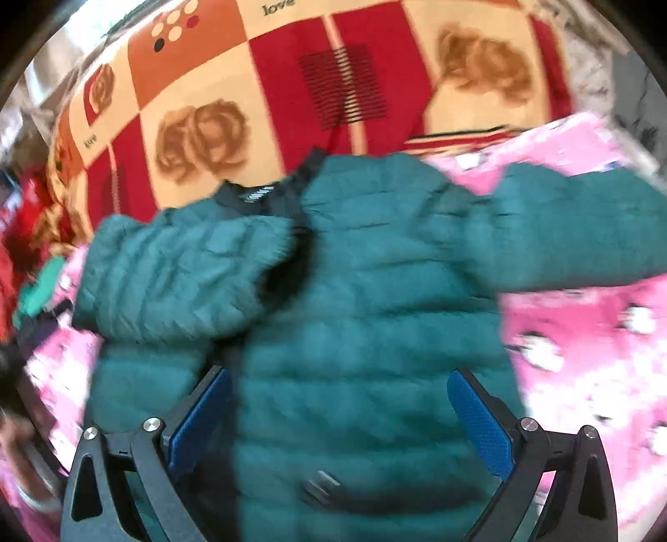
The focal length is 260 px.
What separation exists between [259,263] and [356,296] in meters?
0.09

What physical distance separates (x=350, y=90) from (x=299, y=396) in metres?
0.40

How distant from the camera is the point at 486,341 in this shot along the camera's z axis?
160 mm

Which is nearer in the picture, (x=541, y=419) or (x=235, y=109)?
(x=541, y=419)

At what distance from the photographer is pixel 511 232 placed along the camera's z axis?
0.550 ft

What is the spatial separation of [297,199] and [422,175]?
0.15 m

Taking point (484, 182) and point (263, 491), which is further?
point (484, 182)

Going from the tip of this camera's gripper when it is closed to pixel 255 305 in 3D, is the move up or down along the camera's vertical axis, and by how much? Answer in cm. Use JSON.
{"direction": "up", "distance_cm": 2.8}

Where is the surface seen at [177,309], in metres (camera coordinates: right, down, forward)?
(-0.144, 0.012, 0.202)

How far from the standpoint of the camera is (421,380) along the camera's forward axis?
15.6 centimetres

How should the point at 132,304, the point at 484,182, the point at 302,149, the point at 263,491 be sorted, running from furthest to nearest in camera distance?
the point at 302,149 → the point at 484,182 → the point at 132,304 → the point at 263,491

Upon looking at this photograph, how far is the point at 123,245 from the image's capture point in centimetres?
24.4

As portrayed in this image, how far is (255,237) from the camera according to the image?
0.23m

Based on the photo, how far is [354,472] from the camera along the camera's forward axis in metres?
0.13

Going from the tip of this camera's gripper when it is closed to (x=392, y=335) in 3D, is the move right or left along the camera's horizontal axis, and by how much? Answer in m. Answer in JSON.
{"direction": "right", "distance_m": 0.040}

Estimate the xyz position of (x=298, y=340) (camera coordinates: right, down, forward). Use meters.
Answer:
(-0.028, 0.033, 0.189)

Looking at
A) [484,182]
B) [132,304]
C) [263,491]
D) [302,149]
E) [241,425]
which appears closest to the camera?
[263,491]

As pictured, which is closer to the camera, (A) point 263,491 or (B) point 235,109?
(A) point 263,491

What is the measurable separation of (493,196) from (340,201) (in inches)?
6.59

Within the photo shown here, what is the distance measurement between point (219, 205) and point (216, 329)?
222 mm

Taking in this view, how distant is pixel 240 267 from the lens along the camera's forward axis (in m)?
0.22

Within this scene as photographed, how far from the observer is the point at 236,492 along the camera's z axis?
0.13m

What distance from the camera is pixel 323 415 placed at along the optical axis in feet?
0.50

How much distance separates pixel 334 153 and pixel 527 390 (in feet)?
1.24

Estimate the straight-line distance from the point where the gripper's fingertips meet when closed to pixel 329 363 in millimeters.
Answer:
47

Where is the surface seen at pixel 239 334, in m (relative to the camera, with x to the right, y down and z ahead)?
(-0.079, 0.032, 0.200)

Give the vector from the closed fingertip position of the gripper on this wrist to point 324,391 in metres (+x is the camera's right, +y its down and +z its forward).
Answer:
(-0.009, 0.027, 0.033)
